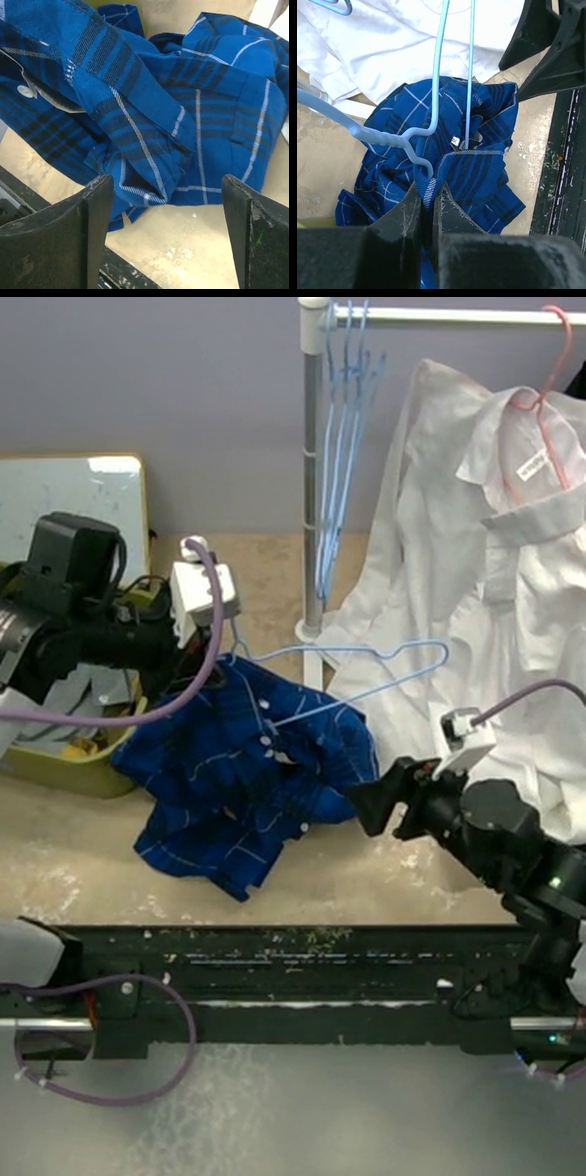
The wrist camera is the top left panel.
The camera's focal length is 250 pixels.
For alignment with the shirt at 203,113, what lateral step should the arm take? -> Should be 28 millimetres right.
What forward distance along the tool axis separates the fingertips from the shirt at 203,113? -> Looks like 65 millimetres.
